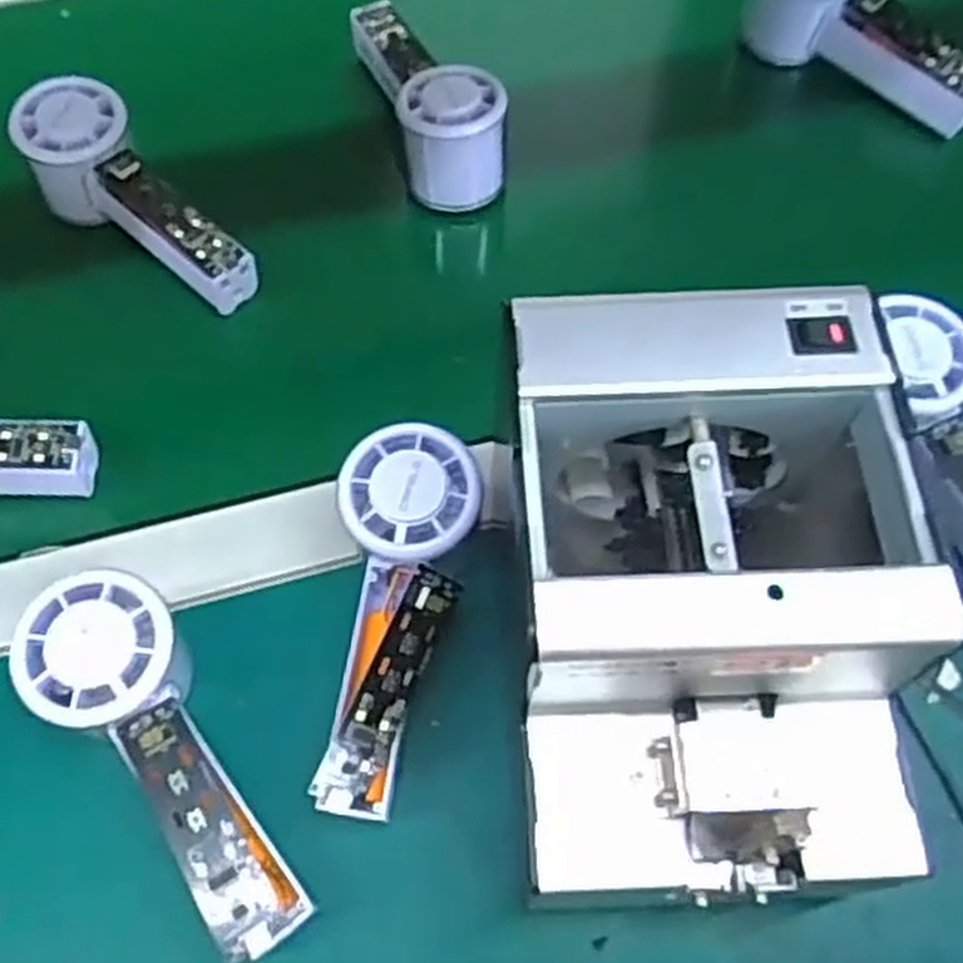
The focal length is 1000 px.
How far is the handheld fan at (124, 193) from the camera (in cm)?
52.6
